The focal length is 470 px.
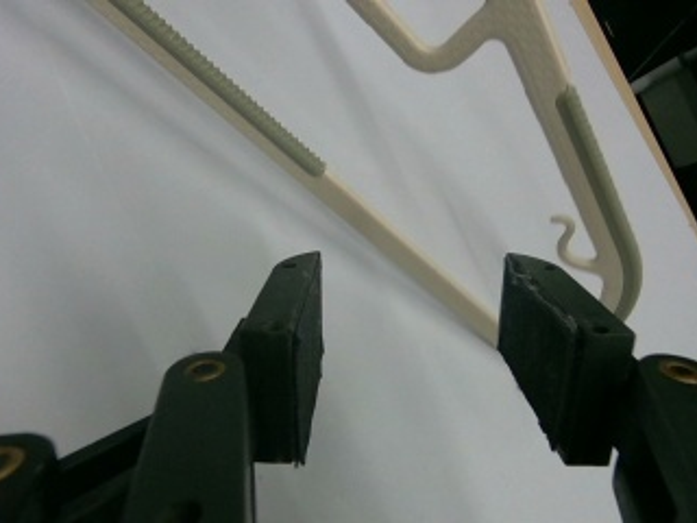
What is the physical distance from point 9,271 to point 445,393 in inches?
5.87

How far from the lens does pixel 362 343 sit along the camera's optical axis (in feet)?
0.572

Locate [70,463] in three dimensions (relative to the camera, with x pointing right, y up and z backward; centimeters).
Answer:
(-3.6, -2.6, -6.3)

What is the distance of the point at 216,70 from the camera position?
0.165m

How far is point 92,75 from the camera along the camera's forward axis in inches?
6.04

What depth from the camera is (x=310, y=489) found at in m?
0.148

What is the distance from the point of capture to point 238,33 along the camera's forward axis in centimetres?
18.9

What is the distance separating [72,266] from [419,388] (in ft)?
0.405

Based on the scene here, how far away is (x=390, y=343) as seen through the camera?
18.1cm

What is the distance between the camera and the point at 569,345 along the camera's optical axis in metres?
0.073

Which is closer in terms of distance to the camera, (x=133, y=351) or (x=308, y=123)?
(x=133, y=351)

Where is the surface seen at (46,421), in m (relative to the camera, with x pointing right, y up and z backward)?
(-0.075, -0.040, -0.120)

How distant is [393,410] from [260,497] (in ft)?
0.182

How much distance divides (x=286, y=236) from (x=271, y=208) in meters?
0.012

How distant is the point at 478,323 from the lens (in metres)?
0.202

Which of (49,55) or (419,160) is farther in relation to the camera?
(419,160)

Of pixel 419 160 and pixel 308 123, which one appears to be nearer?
pixel 308 123

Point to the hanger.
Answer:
[369,212]
